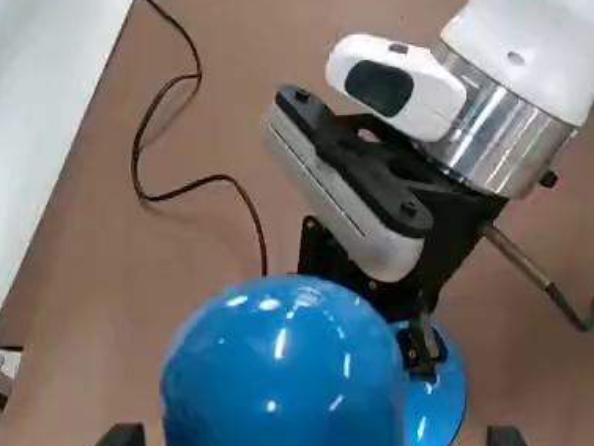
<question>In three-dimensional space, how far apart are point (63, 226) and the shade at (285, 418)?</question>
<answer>That's roughly 475mm.</answer>
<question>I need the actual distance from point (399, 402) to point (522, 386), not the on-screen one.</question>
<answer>Around 339mm, point to point.</answer>
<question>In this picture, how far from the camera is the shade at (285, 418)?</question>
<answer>Somewhere near 122mm.</answer>
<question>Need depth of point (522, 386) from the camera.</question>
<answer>It's about 434mm away.</answer>
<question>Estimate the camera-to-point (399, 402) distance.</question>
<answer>Its depth is about 137mm.</answer>
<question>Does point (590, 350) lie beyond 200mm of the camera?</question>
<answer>yep</answer>
